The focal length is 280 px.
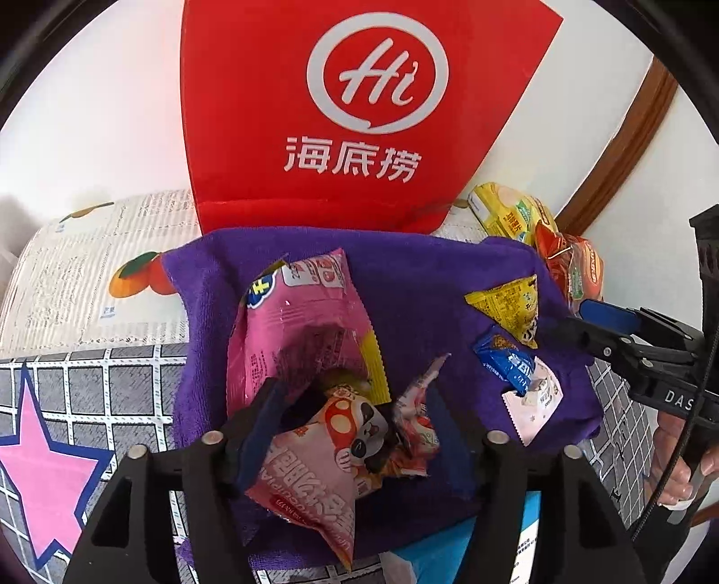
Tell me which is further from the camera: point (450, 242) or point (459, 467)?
point (450, 242)

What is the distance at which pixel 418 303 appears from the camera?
224 mm

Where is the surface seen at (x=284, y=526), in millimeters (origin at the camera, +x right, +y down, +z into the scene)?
(-35, 108, 104)

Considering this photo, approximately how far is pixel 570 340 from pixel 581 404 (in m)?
0.135

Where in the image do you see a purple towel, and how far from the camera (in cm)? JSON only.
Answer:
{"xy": [414, 287], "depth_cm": 22.9}

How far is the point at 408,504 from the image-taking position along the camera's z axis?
131mm

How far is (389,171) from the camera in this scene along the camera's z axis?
181mm

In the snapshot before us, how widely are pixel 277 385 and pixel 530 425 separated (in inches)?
8.14

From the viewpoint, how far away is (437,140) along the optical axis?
16.2 centimetres

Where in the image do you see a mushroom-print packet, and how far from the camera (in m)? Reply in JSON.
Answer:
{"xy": [314, 467], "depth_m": 0.100}

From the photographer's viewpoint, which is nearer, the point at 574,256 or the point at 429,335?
the point at 429,335

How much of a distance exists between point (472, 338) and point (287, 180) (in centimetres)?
19.3

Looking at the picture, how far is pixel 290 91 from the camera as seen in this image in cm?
11.4

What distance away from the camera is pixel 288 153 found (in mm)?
153

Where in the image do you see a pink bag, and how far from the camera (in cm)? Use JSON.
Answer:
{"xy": [296, 324], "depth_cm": 12.1}

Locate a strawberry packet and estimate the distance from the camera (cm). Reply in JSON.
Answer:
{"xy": [417, 431], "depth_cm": 13.6}

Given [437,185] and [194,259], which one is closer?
[194,259]

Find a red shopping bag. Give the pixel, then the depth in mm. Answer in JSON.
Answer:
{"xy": [359, 112], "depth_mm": 135}

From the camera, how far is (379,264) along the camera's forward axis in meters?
0.218

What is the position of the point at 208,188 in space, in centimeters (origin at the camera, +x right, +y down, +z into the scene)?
(-10.1, -8.6, 15.8)

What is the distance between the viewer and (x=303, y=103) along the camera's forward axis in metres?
0.123

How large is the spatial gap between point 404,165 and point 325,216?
0.239ft
